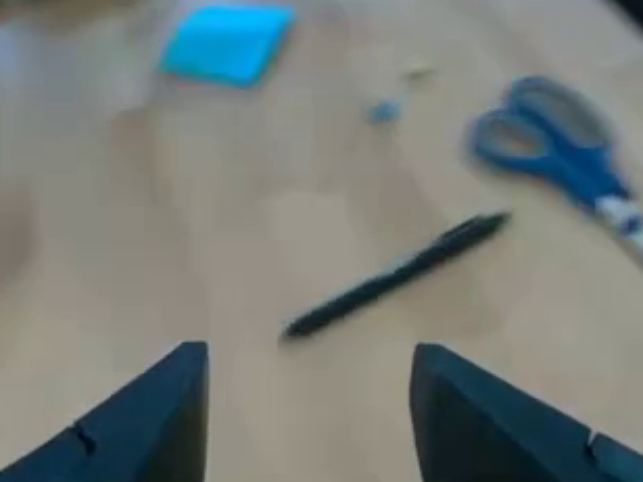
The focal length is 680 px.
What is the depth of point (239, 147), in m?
0.45
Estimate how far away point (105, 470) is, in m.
0.06
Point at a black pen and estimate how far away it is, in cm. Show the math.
Location: (479, 228)
Edge pixels: (283, 335), (507, 213)
Size in the image = √((507 − 283)² + (335 − 213)²) = 255 px
Actual size ≈ 14.5 cm
Distance = focal length × actual size ÷ size in the image = 680 × 14.5 ÷ 255 = 38.7 cm
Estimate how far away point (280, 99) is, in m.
0.46
